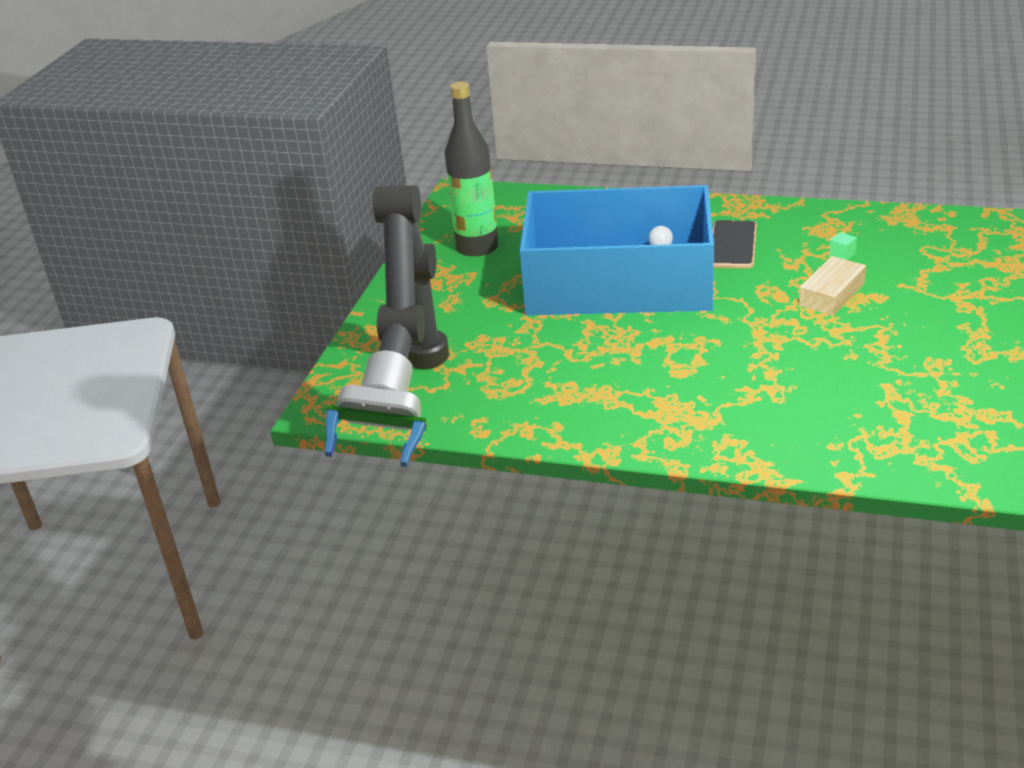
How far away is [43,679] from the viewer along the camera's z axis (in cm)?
232.1

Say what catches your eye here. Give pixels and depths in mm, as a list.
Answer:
- bottle [470,180]: 2121 mm
- block [832,285]: 1974 mm

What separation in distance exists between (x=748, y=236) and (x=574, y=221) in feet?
0.99

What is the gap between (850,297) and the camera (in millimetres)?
2003

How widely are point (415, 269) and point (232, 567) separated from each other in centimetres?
96.6

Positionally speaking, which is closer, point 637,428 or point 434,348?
point 637,428

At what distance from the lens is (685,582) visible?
2391 millimetres

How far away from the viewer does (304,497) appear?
2.68 meters

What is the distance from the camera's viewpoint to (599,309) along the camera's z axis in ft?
6.63

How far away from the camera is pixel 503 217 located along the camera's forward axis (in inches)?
91.16

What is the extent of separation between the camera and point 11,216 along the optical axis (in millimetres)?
3890

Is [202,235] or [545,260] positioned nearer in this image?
[545,260]

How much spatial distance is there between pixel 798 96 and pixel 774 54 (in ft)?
1.23

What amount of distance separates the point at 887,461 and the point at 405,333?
0.67 m

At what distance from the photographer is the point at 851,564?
94.28 inches

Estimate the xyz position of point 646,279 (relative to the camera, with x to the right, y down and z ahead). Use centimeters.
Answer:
(21.2, -16.4, 198.2)

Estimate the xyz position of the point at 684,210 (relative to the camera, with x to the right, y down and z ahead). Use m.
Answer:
(0.291, -0.292, 2.121)

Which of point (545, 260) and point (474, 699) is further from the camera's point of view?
point (474, 699)
